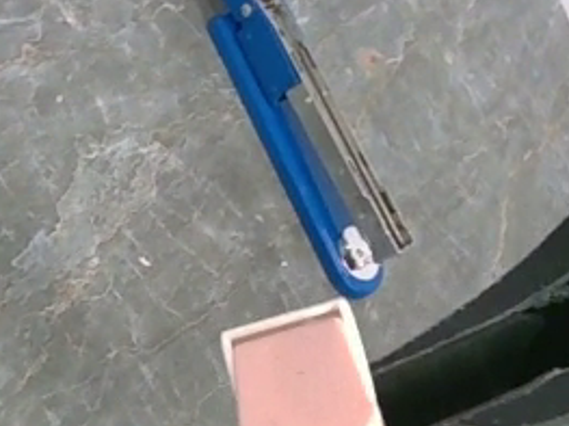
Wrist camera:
- Give the depth of the surface at <345, 344> relative to the camera. I need it in mm.
- 174 millimetres
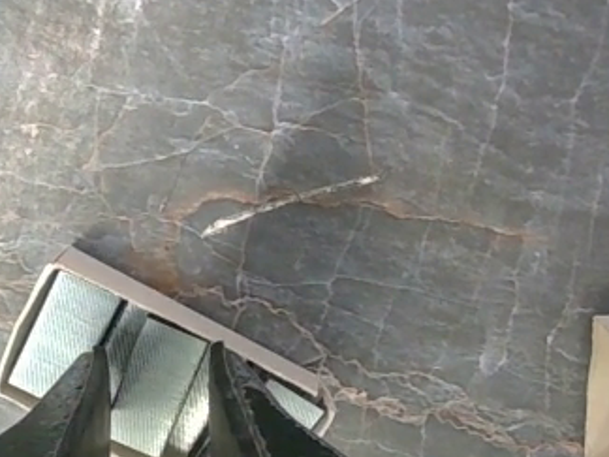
- Give the depth of the surface at <106, 303> relative to the camera. I need it in mm.
- 150 millimetres
